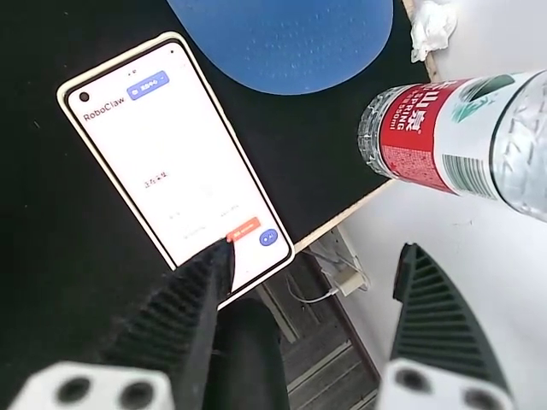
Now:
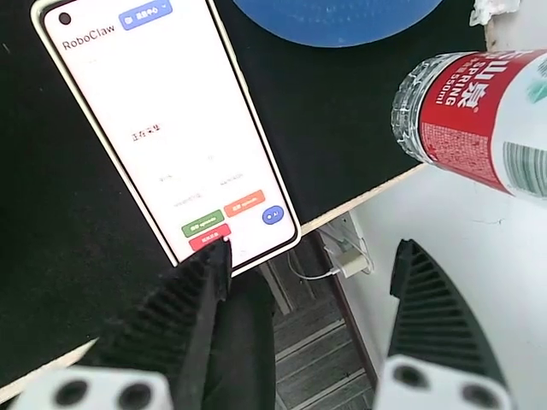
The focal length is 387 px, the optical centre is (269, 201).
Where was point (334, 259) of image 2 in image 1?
[332, 280]
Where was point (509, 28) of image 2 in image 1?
[445, 60]
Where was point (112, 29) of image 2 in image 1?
[122, 100]
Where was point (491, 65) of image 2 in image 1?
[426, 95]
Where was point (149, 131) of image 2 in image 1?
[158, 178]
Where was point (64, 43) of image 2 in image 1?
[85, 115]
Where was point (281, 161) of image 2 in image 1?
[270, 190]
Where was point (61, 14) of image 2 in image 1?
[81, 94]
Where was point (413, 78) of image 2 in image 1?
[371, 109]
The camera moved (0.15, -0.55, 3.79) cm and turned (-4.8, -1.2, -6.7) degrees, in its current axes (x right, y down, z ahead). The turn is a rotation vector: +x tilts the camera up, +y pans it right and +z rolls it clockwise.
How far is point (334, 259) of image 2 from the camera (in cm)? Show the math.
Same point in image 1: (332, 280)
Lens distortion: small
With the camera's turn undone = (332, 280) rotated by (4.8, 1.2, 6.7) degrees = (332, 254)
Parallax in y = 254 - 259 = -5 px, too small to triangulate
Estimated depth ~ 82.4 cm
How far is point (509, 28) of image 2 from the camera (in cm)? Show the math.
Same point in image 1: (445, 60)
Lens distortion: small
With the camera's turn undone = (445, 60) rotated by (4.8, 1.2, 6.7) degrees = (479, 44)
Parallax in x = 479 - 509 = -30 px
Pixels from centre = 479 - 269 = 210 px
Depth = (focal length * move right - pixels from centre * move ahead) / parallax = (387 * 0.15 - 210 * 3.79) / (-30) = (58.05 - 795.9) / (-30) = -737.85 / (-30) = 24.6 cm
